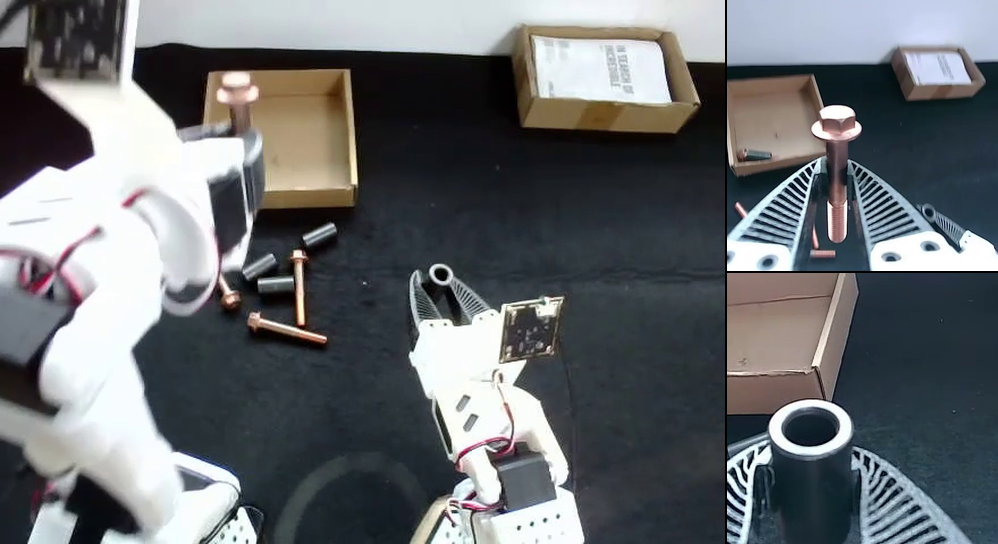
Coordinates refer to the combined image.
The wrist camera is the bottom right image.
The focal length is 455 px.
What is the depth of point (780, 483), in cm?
11.0
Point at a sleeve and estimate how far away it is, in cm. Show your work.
Position in the image: (810, 496)
Opposite edges: (774, 477), (853, 476)
Span in the image = √((853 − 774)² + (477 − 476)²) = 79 px
Physical span ≈ 2.0 cm
Distance = focal length × physical span / span in the image = 455 × 2.0 / 79 = 11.5 cm
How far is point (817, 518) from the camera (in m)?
0.115
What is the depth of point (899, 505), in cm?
10.3
